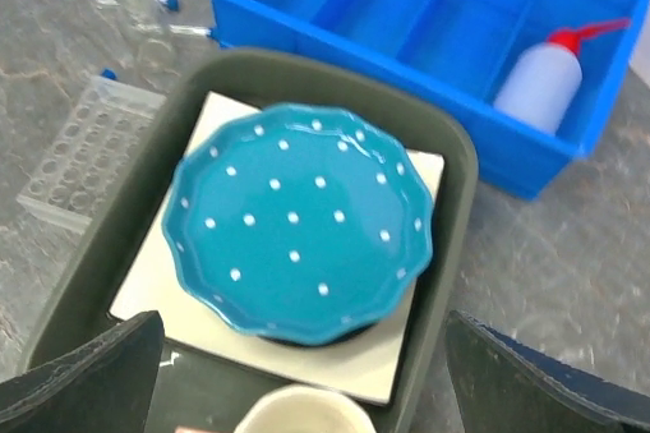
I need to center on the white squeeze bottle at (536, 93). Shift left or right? right
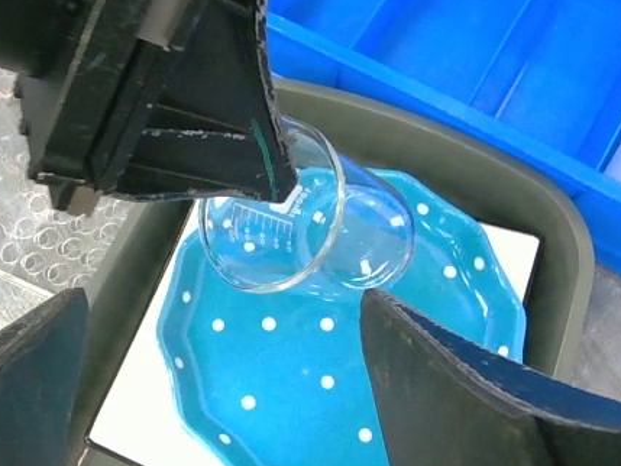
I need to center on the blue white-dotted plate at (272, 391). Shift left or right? right
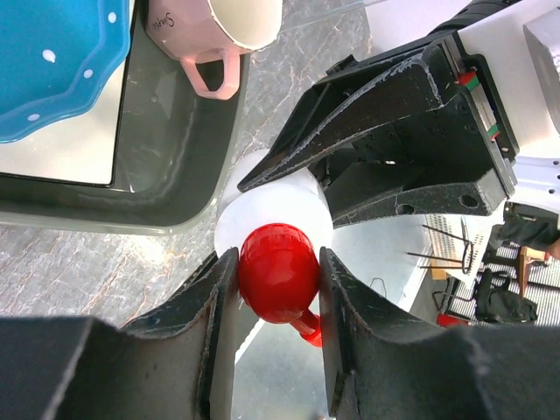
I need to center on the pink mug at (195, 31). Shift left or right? left
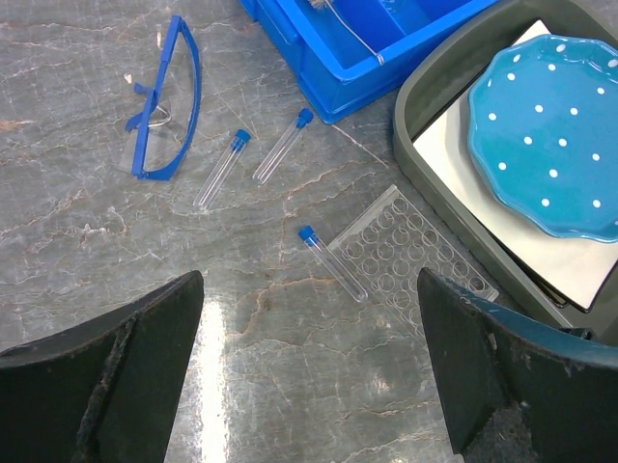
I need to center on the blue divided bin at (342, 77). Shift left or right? right
